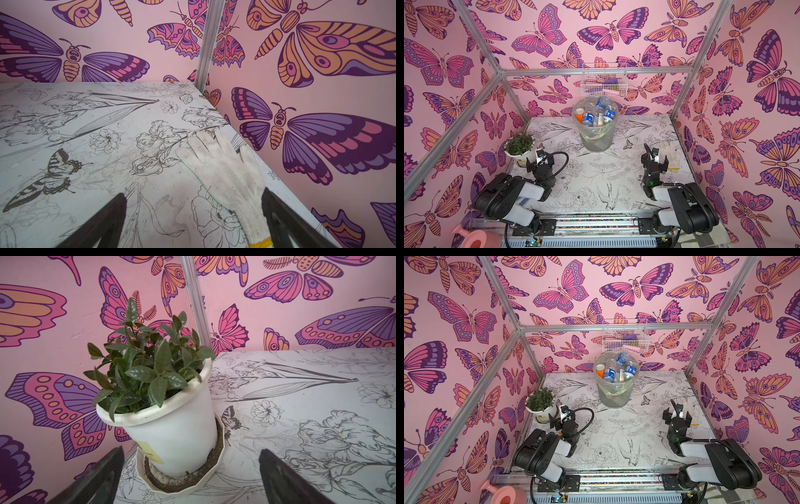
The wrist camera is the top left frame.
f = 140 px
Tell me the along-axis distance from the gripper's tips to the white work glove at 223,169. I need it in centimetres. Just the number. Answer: 13.4
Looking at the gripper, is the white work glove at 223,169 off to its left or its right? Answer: right
